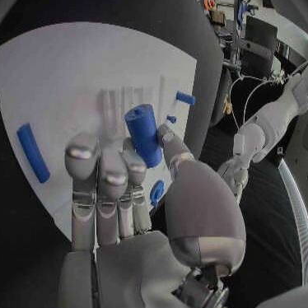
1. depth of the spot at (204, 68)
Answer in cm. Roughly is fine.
33 cm.
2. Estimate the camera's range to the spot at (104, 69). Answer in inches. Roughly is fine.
Around 4 in.
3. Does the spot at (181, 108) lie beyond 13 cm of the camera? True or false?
True.
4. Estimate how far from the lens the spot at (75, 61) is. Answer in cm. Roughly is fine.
Approximately 8 cm.
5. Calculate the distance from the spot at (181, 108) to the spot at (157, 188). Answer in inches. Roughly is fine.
Best guess: 7 in.
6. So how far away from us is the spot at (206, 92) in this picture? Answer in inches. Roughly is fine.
It's about 16 in away.
